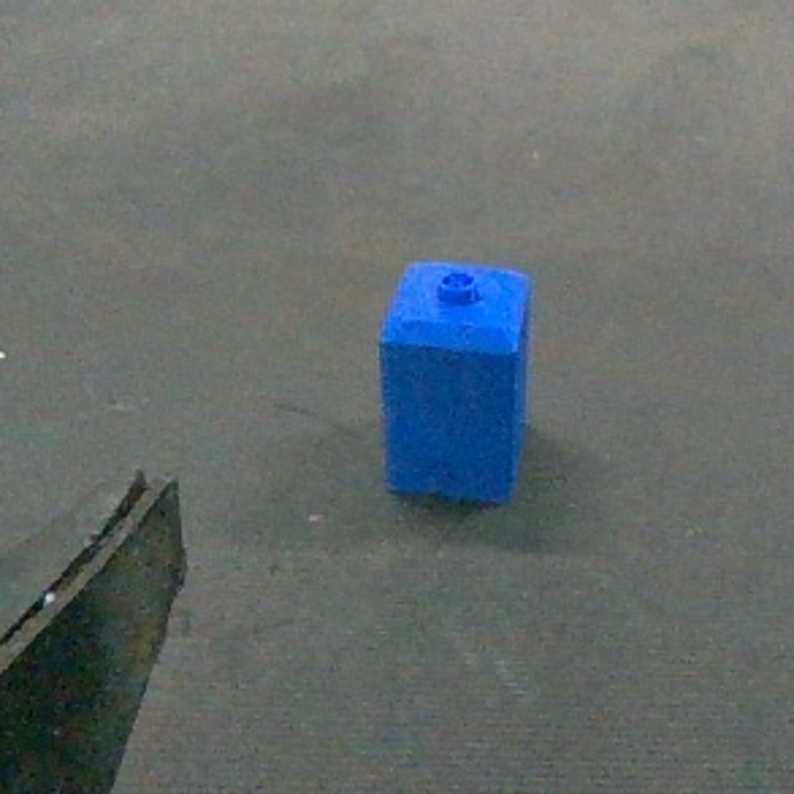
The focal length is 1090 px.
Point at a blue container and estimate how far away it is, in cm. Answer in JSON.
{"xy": [453, 345], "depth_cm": 35.4}
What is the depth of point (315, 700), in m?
0.319
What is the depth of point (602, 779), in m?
0.302
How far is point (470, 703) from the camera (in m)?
0.321
